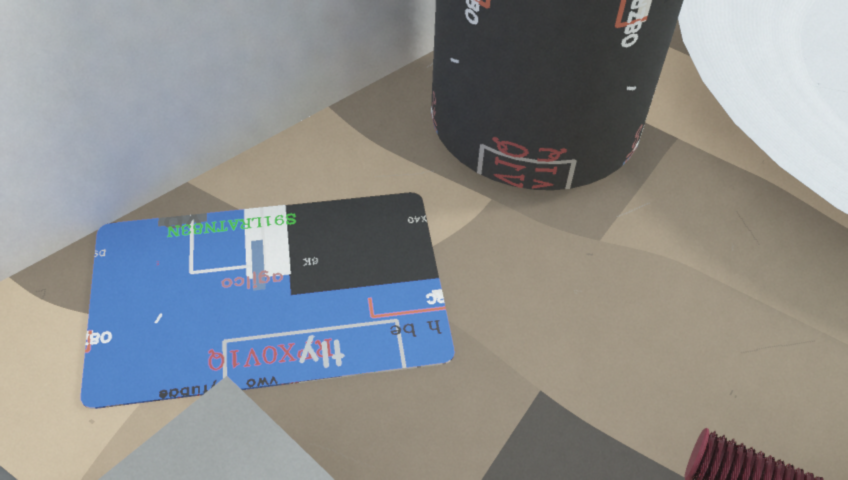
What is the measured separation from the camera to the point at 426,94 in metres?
0.26

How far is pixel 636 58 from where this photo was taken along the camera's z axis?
19.7cm

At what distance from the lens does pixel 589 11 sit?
7.13 inches

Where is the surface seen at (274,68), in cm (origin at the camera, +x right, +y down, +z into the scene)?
(-4.0, -4.6, 22.8)

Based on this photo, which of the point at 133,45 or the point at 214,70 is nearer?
the point at 133,45

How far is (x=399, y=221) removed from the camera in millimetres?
225

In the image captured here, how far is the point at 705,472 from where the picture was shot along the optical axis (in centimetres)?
16.8

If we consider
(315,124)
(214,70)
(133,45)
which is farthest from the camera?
(315,124)

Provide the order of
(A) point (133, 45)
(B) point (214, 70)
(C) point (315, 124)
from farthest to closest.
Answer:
(C) point (315, 124) → (B) point (214, 70) → (A) point (133, 45)

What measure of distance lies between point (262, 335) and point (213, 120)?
0.06 meters

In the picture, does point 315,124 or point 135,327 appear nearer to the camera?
point 135,327

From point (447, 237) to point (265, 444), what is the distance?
0.09 m

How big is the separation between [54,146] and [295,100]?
0.227 ft

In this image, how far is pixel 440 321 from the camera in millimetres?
206

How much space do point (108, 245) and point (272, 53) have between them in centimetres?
6.6

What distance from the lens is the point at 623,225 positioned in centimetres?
22.7

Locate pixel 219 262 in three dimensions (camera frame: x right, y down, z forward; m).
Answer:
(-0.052, 0.006, 0.215)

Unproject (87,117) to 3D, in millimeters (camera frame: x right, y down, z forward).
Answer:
(-79, -29, 198)

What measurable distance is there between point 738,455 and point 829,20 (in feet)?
0.58

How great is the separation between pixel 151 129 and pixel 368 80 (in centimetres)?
7.2

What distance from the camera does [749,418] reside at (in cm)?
19.3

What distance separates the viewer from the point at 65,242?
21.7 cm
